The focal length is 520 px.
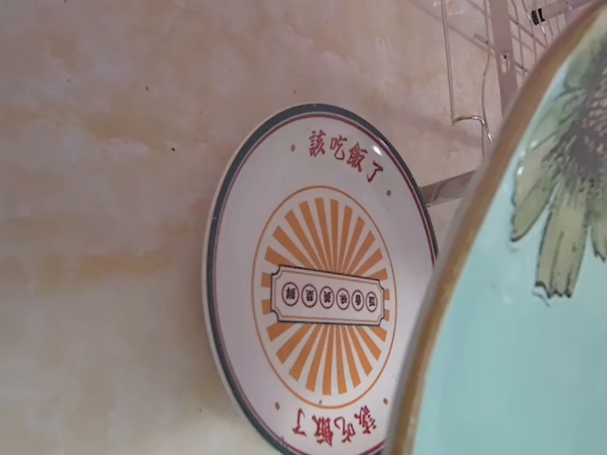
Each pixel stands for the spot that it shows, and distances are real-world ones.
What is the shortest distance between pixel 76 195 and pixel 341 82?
0.174 metres

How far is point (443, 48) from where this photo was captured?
1.395 feet

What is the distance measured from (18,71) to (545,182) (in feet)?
0.597

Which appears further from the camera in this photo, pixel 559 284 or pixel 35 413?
pixel 35 413

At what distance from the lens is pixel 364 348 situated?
0.295 meters

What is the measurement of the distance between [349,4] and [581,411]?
0.275 meters

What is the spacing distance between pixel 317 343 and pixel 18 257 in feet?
0.453

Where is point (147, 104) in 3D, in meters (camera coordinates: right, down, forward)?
(-0.063, -0.048, 0.233)

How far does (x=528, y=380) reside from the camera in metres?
0.133

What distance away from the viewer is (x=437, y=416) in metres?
0.111

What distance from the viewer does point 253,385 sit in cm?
23.3

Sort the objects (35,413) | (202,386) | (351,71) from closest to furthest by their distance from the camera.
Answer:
(35,413) → (202,386) → (351,71)

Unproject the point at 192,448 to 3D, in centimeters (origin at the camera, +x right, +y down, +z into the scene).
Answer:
(-4.4, 8.6, 22.1)

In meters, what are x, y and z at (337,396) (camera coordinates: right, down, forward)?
(0.019, 0.084, 0.274)

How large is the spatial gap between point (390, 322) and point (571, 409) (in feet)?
0.549

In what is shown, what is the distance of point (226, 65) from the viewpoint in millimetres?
265

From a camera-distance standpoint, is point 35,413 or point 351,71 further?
point 351,71

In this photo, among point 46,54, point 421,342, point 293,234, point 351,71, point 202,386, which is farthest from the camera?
point 351,71

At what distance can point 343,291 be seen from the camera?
290mm

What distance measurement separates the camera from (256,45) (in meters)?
0.280

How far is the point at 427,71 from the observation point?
40.1 centimetres

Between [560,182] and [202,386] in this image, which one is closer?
[560,182]

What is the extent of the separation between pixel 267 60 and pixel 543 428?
21.6cm
